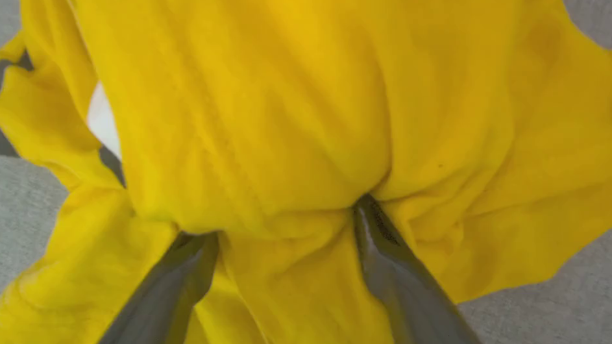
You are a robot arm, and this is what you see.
Q: Could you estimate how far the spot at pixel [586, 252] is from the camera? [centimeters] No need to be exact. Number only.
A: 11
Q: Give me the range from the camera to the spot at pixel [496, 314]. [centimeters] No need to be exact. Number only.
A: 11
Q: What's the z-distance of the spot at pixel [519, 294] from the camera? [centimeters] No need to be exact. Number only.
A: 11
Q: Check whether the distance from the camera to the spot at pixel [43, 187] exceeds 20 centimetres.
A: no
